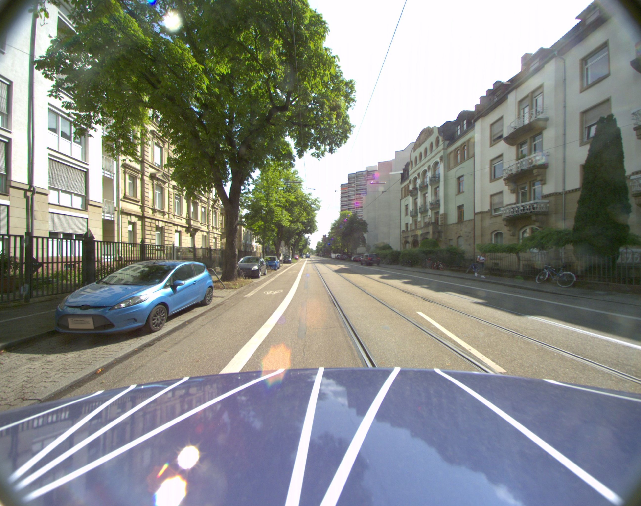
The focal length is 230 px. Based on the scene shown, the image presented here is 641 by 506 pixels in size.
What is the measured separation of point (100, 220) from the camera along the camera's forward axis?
49.6 feet

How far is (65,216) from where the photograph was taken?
42.6 feet

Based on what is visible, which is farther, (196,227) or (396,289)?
(196,227)

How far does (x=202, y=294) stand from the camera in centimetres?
685

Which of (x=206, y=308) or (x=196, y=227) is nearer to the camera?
(x=206, y=308)

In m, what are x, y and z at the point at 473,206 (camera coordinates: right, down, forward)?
(16.57, -5.31, 24.57)

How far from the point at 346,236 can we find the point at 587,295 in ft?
172

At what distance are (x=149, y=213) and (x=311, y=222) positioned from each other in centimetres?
3662

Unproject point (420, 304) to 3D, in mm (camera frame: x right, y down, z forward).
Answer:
(3238, 1605, 7386)

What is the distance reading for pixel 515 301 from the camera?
802 cm

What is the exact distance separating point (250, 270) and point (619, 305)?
16059 millimetres

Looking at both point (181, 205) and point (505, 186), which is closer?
point (505, 186)

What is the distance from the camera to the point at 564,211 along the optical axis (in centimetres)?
1584

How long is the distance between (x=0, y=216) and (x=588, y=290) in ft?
85.8

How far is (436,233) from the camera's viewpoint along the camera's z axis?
29.1 m

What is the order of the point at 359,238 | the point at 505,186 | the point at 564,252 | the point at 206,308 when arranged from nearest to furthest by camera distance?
the point at 206,308, the point at 564,252, the point at 505,186, the point at 359,238

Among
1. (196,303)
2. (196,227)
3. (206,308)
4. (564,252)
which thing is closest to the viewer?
(196,303)

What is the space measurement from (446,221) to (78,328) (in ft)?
108

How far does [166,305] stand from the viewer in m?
5.11

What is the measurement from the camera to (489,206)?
74.2 feet

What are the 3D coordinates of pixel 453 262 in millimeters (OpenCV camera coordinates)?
(14042, 769, 23973)

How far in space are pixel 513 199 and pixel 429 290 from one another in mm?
16088

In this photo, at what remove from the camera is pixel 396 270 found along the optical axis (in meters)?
21.7
